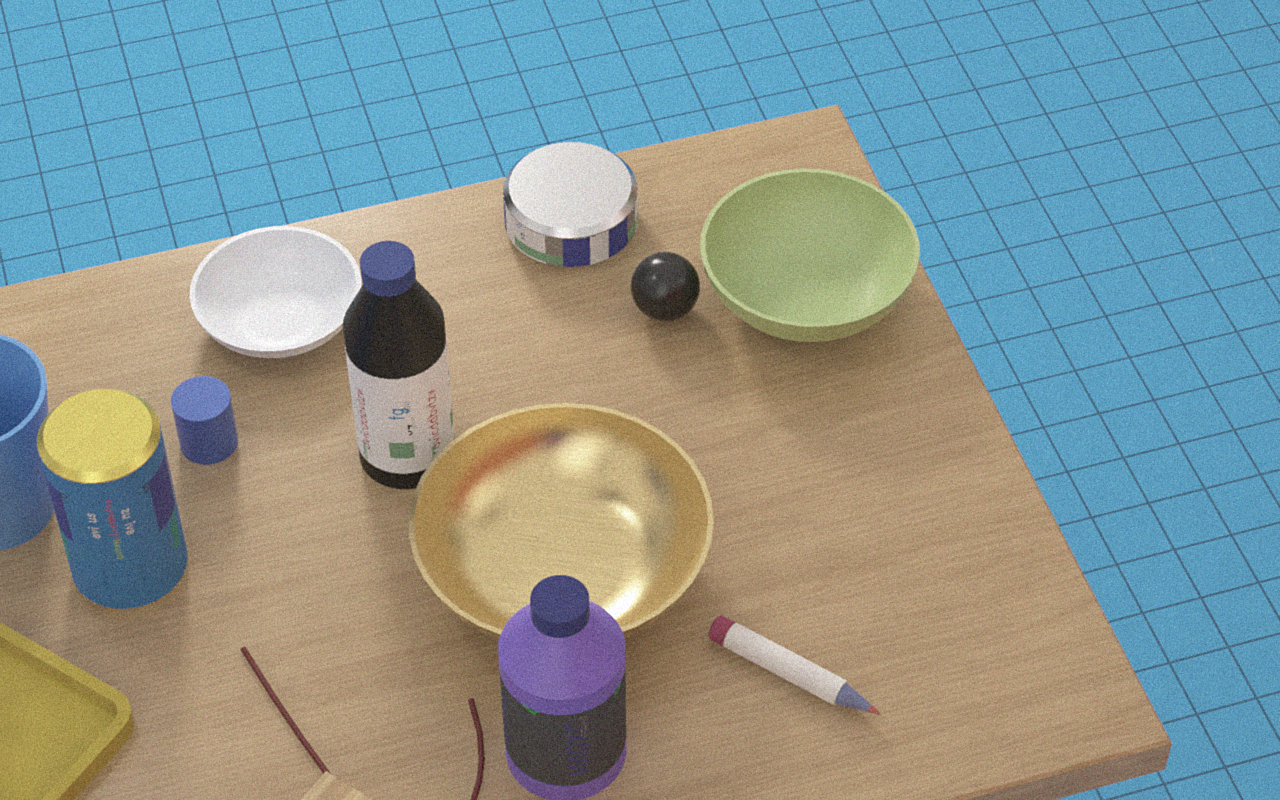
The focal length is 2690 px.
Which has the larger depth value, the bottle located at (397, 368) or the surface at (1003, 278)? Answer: The surface at (1003, 278)
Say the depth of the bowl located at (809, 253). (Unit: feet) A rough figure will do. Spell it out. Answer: Six feet
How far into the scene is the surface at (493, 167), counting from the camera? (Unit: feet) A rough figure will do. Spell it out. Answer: Nine feet
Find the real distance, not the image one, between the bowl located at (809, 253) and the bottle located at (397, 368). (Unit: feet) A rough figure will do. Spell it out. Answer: One foot
